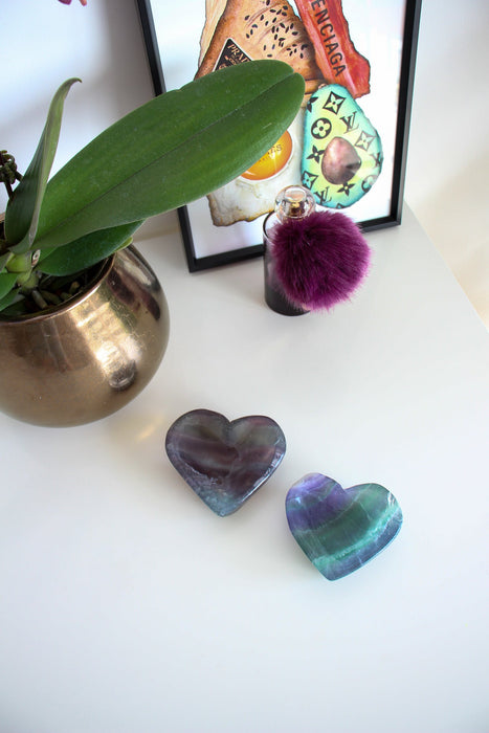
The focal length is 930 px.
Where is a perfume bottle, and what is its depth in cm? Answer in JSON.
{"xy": [282, 213], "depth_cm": 79.3}
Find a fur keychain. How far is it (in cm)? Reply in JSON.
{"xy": [319, 258], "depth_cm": 76.4}
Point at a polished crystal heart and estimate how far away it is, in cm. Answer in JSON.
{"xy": [224, 456], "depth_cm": 73.8}
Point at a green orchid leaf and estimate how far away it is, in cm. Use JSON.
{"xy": [172, 150], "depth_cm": 66.0}
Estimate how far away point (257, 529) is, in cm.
72.2
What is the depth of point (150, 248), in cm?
90.7
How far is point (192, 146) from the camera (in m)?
0.658
